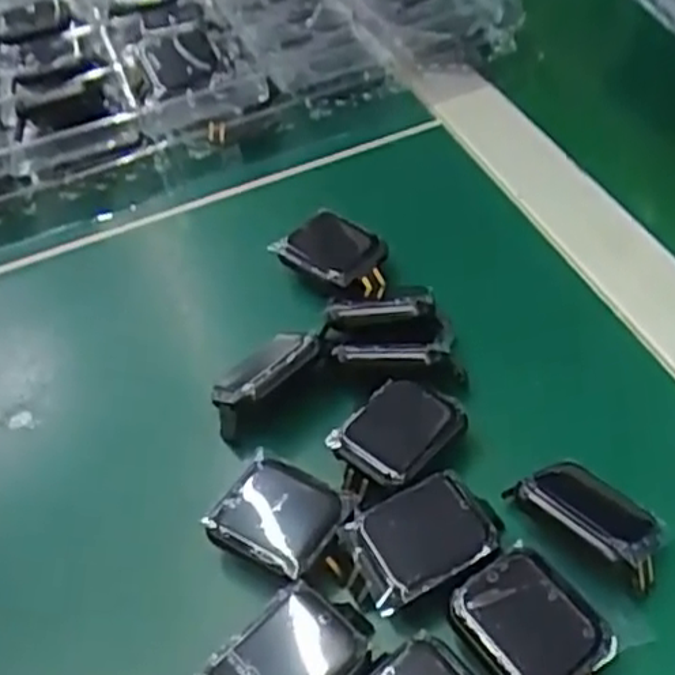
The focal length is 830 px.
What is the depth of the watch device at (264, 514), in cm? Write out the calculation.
Endpoints: (229, 489), (328, 545)
Actual size ≈ 3.8 cm
Size in pixels = √((328 - 229)² + (545 - 489)²) = 114 px
Depth = focal length · actual size / size in pixels = 830 · 3.8 / 114 = 27.7 cm
